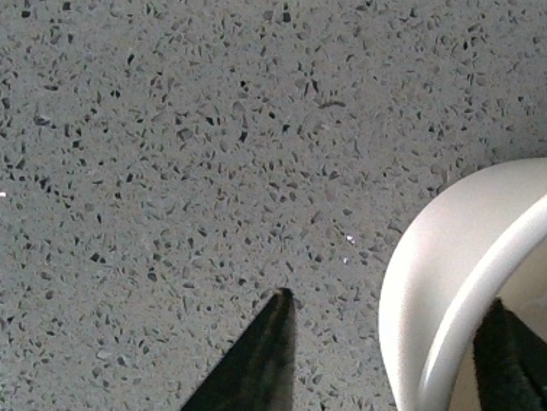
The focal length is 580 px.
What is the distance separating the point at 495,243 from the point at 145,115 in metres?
0.112

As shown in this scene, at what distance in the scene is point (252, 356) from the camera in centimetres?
8.1

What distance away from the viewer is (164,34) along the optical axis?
0.522 ft

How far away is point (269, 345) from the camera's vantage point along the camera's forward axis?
8.4 centimetres

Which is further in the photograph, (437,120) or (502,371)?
(437,120)

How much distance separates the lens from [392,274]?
0.466ft

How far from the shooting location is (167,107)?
0.159 m

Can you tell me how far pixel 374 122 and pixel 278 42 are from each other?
0.034 m

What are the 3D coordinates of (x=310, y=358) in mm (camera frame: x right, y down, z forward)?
(10, 42, 159)

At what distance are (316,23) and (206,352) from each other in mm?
94

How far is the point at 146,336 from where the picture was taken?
16.1 centimetres

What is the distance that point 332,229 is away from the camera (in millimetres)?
157

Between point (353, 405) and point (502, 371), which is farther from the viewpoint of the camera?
point (353, 405)

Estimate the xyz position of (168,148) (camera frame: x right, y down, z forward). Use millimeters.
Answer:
(-28, -16, 160)

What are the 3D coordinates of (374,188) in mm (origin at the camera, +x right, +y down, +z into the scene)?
(28, -5, 156)

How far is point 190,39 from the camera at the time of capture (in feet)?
0.520

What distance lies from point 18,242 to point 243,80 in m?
0.076

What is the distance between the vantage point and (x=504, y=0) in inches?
5.99

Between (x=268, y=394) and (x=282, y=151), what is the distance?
0.294 feet
